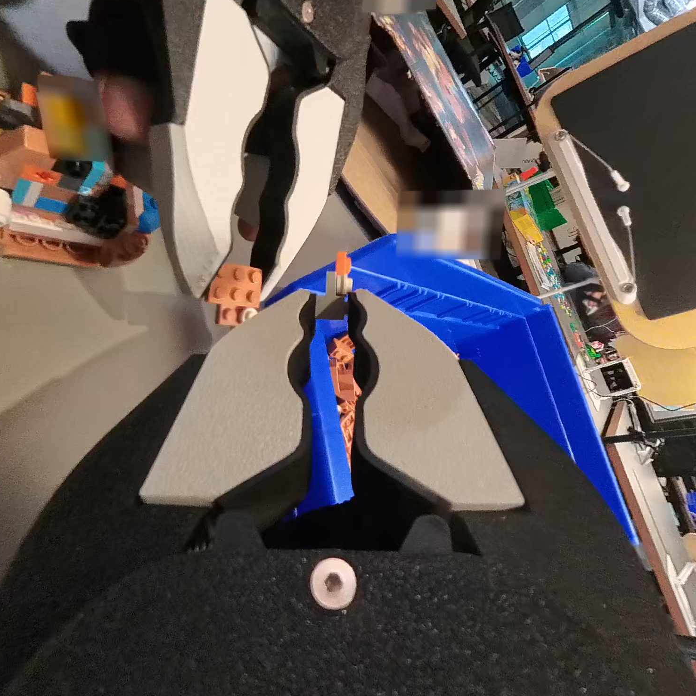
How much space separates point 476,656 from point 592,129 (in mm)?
548

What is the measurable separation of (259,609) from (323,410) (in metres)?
0.124

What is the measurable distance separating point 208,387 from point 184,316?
0.389ft

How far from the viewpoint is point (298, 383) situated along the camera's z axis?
10.0cm

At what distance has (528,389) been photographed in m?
0.381

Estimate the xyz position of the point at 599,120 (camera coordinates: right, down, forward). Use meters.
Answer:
(0.287, -0.263, 0.426)

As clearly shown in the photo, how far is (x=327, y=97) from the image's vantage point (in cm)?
14.5

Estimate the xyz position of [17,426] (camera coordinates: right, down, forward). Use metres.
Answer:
(-0.115, 0.026, 0.129)

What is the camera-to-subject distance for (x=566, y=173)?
1.440 feet

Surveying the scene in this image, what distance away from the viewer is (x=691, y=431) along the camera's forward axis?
1.303 meters

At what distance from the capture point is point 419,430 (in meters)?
0.079

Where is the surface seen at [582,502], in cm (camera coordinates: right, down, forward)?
(4.0, 2.6, 6.9)

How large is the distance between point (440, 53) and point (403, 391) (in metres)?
0.574

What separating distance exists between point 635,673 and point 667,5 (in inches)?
287.03

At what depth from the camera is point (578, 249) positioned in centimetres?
386.3

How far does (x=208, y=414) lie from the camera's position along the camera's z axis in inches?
3.09

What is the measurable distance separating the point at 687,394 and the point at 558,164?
1.499m

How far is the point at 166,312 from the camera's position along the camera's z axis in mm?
181
